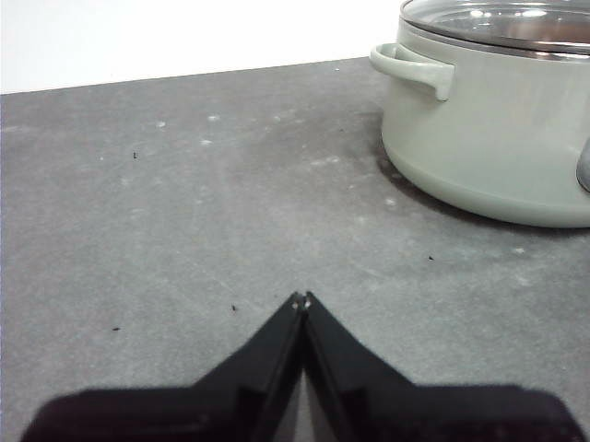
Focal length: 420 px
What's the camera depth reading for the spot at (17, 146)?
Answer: Approximately 46.9 cm.
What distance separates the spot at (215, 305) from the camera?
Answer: Approximately 27.4 cm.
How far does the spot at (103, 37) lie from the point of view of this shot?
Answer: Approximately 62.5 cm.
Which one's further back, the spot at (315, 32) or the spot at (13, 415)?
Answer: The spot at (315, 32).
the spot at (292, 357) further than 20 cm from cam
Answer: No.
